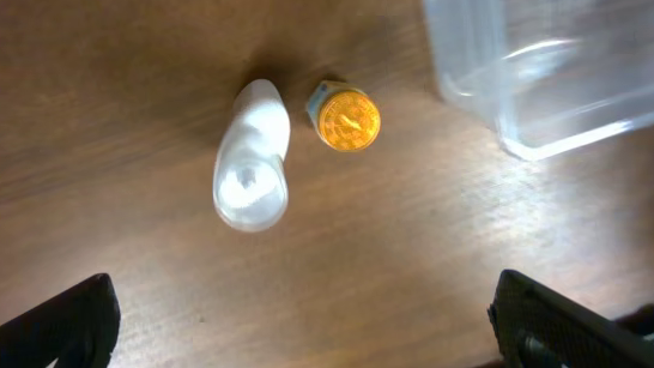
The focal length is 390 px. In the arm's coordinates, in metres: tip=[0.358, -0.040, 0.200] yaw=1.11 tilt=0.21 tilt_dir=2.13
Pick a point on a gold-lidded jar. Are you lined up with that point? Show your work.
Gold-lidded jar: at (344, 119)
Going straight down, the gripper lands at: (288, 186)
Error right in the picture: about 0.040 m
Error up in the picture: about 0.014 m
Picture right, in the arm's axes = (cos(yaw), sin(yaw)) = (cos(1.11), sin(1.11)) = (0.445, 0.896)
Picture up, in the arm's axes = (-sin(yaw), cos(yaw)) = (-0.896, 0.445)
Move = error right * picture right + error up * picture up = 0.040 * (0.445, 0.896) + 0.014 * (-0.896, 0.445) = (0.005, 0.042) m
Target = tip + move = (0.358, -0.040) + (0.005, 0.042) = (0.363, 0.002) m
Length of the move = sqrt(0.005^2 + 0.042^2) = 0.042 m
Lined up (within 0.02 m)? 0.042 >= 0.02, so no
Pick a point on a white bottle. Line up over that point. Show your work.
White bottle: at (252, 157)
Going straight down, the gripper lands at: (288, 186)
Error right in the picture: about -0.015 m
Error up in the picture: about 0.013 m
Picture right, in the arm's axes = (cos(yaw), sin(yaw)) = (cos(1.11), sin(1.11)) = (0.445, 0.896)
Picture up, in the arm's axes = (-sin(yaw), cos(yaw)) = (-0.896, 0.445)
Move = error right * picture right + error up * picture up = -0.015 * (0.445, 0.896) + 0.013 * (-0.896, 0.445) = (-0.018, -0.008) m
Target = tip + move = (0.358, -0.040) + (-0.018, -0.008) = (0.340, -0.048) m
Length of the move = sqrt((-0.018)^2 + (-0.008)^2) = 0.01970 m
Lined up to begin with (within 0.02 m)? 0.01970 < 0.02, so yes
